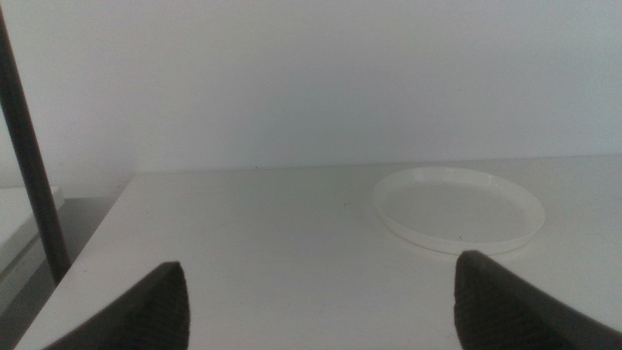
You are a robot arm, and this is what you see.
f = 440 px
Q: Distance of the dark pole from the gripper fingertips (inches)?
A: 15.2
